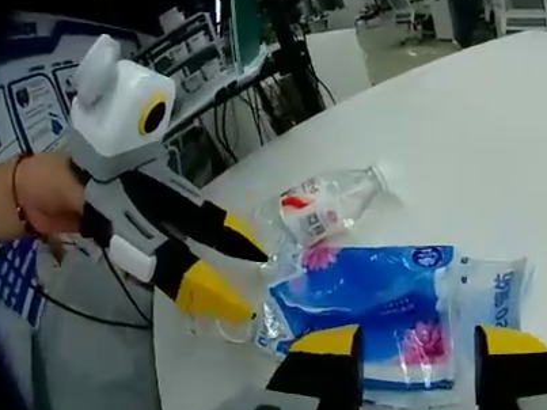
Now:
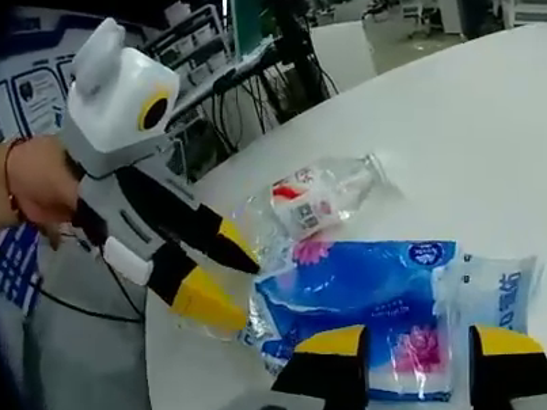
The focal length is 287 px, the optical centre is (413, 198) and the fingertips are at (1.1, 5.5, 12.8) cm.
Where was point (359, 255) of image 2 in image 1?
[366, 261]
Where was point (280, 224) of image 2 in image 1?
[289, 233]
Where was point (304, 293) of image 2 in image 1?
[316, 296]
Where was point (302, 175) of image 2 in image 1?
[308, 186]
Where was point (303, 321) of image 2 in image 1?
[316, 321]
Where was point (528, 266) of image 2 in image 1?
[520, 266]
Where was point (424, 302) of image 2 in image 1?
[428, 299]
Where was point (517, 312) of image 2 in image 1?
[511, 308]
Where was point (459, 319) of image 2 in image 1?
[459, 315]
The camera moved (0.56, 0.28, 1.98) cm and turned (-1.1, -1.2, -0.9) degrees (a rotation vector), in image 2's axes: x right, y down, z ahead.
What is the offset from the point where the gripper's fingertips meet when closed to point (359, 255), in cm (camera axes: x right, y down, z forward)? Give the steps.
Match in image 1: (366, 261)
Lens distortion: too large to triangulate
Depth by eye ≈ 19.7 cm
Right of the camera ≈ -3.8 cm
Down from the camera ≈ 4.1 cm
Offset = (right, down, depth) - fingertips = (-3.8, 4.1, 19.7) - (1.1, 5.5, 12.8) = (-4.9, -1.4, 6.9) cm
Would the fingertips close on that exact spot? no
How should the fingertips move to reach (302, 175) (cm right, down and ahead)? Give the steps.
Match in image 1: (308, 186)
Lens distortion: too large to triangulate
Depth by eye ≈ 24.1 cm
Right of the camera ≈ -9.9 cm
Down from the camera ≈ -2.0 cm
Offset = (right, down, depth) - fingertips = (-9.9, -2.0, 24.1) - (1.1, 5.5, 12.8) = (-11.0, -7.5, 11.3) cm
Would the fingertips close on that exact spot? no
